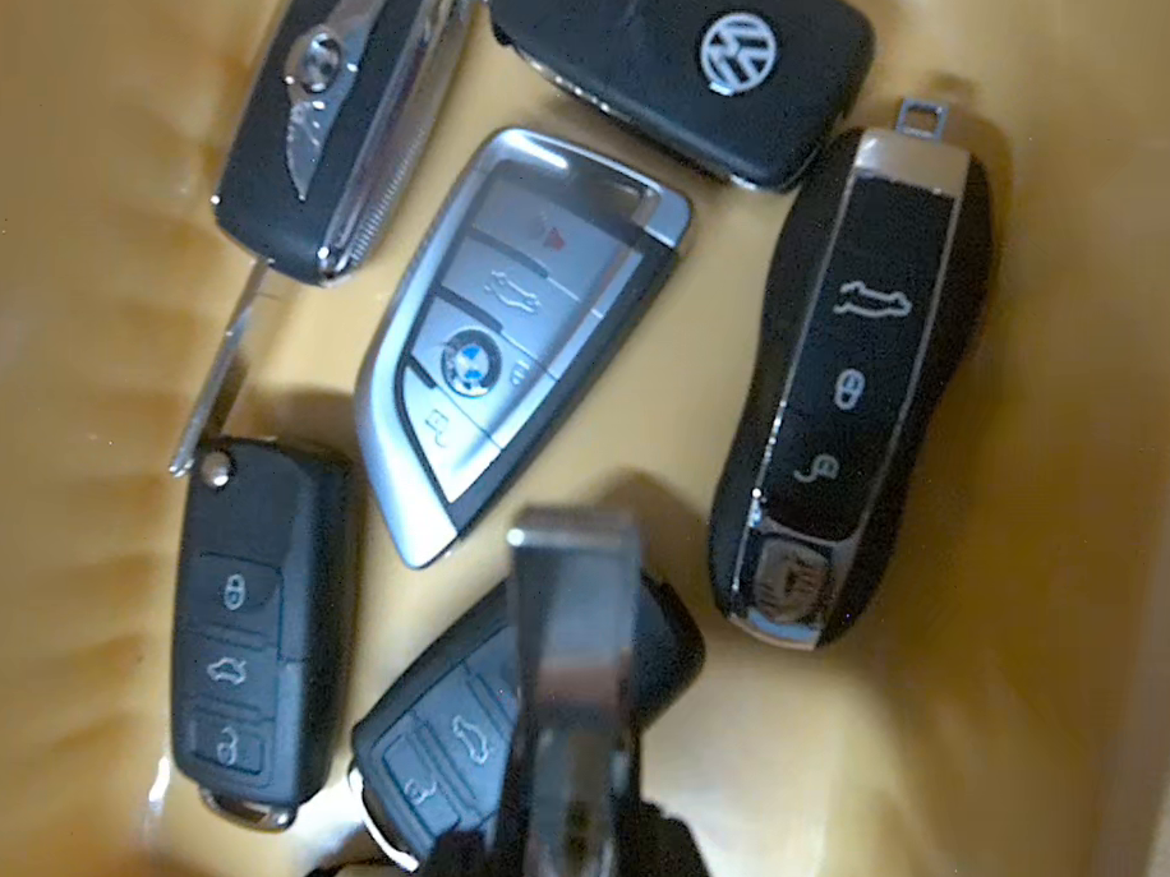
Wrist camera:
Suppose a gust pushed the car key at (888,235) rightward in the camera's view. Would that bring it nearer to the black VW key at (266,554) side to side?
no
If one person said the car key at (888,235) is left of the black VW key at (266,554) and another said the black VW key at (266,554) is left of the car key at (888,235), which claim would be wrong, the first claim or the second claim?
the first claim
